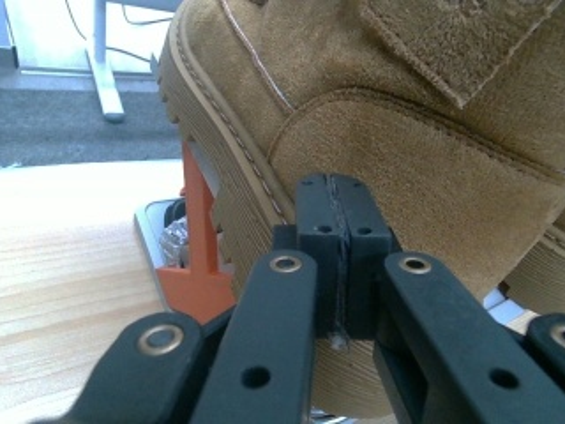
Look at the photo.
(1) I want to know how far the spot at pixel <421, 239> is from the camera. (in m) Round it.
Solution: Maybe 0.13 m.
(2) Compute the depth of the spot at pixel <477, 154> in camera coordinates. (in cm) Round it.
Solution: It's roughly 12 cm from the lens.
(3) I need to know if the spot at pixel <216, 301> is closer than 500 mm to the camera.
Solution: Yes
